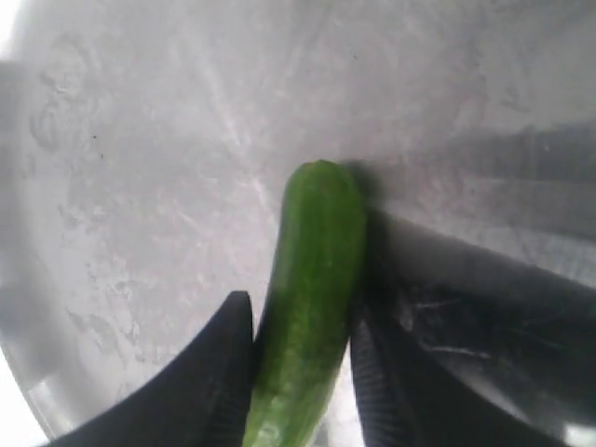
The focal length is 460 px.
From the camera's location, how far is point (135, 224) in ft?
0.56

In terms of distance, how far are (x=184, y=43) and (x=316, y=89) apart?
0.172 ft

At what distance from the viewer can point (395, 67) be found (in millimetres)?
119

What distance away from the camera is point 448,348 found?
0.11m

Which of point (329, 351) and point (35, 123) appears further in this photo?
point (35, 123)

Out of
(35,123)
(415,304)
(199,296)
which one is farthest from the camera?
(35,123)

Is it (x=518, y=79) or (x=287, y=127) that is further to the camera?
(x=287, y=127)

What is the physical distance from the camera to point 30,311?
0.19 m

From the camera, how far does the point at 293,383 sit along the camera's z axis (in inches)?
4.03

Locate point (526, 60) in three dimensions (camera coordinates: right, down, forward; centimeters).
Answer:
(5.1, -3.2, 10.3)

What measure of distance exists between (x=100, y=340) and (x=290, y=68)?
0.13 m

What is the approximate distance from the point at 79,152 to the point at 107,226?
0.106 feet

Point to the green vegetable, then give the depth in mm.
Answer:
(307, 306), 103 mm

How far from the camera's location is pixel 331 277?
104 mm

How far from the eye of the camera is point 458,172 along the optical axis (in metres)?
0.11

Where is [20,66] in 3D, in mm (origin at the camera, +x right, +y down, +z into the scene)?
(-110, -54, 185)

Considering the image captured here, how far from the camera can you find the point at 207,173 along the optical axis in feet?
0.50

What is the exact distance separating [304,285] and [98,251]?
0.362 feet
